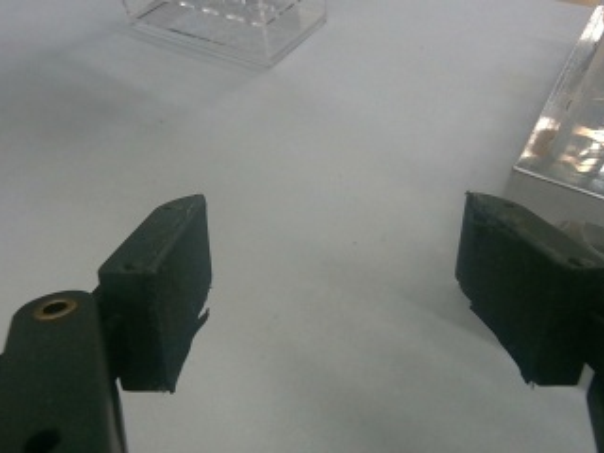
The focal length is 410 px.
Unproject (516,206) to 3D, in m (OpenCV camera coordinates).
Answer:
(0.049, -0.005, 0.092)

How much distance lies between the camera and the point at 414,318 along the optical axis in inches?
6.87

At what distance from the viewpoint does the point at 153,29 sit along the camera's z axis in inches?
13.75

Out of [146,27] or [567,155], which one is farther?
[146,27]

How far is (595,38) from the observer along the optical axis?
168mm

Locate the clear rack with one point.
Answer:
(229, 25)

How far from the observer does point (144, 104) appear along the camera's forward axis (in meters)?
0.282

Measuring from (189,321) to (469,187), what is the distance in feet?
0.585

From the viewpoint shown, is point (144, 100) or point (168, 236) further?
point (144, 100)

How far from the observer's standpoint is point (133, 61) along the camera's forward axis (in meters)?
0.319

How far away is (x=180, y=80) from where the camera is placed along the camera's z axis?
0.298 metres

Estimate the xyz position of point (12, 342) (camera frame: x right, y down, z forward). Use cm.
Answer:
(-4.3, 1.7, 6.1)

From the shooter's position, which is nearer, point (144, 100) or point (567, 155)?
point (567, 155)

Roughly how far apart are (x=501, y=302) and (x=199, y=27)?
1.051 ft

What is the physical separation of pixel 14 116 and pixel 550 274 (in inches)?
13.09

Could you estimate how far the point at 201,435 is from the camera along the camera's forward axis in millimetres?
151

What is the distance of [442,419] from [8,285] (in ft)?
0.665

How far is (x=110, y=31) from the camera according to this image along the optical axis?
0.351 m
